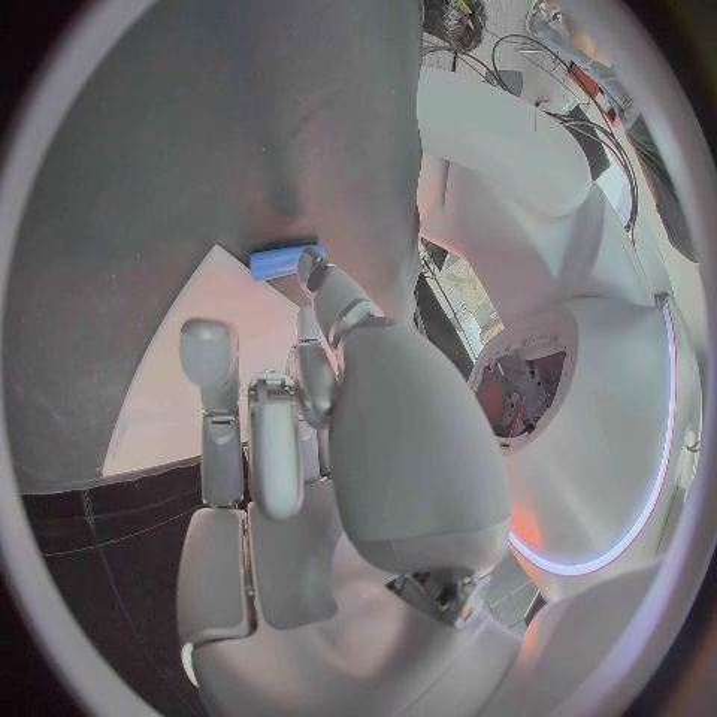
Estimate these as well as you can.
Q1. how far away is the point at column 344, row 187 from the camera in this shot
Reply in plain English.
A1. Around 11.2 centimeters.

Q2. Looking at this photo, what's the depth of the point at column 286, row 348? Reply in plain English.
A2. Its depth is about 22.3 centimeters.

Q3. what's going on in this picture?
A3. a grey robot hand is reaching toward a small blue object on a dark surface, with a pale flat piece nearby and the robot's white body off to the right.

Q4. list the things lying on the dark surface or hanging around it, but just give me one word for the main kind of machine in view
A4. robot

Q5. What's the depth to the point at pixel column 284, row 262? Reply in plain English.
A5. Close to 11.8 centimeters.

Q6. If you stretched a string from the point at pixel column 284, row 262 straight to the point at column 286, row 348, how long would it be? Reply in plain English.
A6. Around 11.7 centimeters, point to point.

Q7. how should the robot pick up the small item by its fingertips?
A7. pinch it gently across its sides

